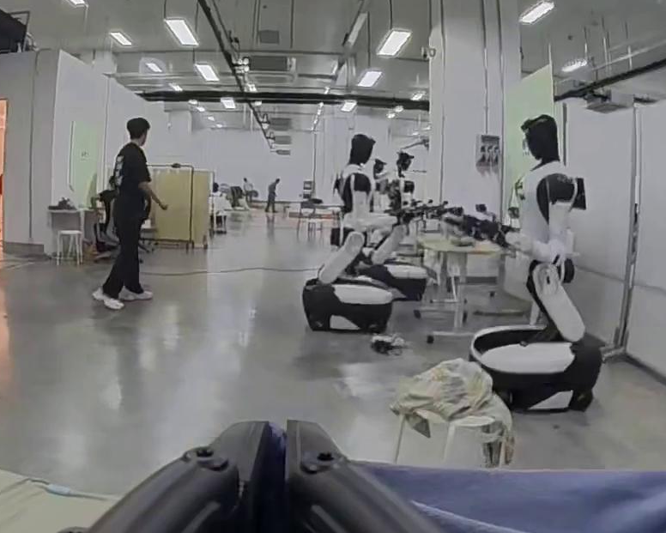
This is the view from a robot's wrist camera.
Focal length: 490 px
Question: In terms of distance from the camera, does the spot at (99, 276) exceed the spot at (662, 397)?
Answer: yes

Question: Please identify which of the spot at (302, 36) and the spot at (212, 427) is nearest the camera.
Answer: the spot at (212, 427)

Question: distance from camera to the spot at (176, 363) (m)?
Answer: 3.02 metres

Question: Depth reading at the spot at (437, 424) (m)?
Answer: 1.44 metres

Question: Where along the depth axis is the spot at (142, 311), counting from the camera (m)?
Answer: 4.18 metres

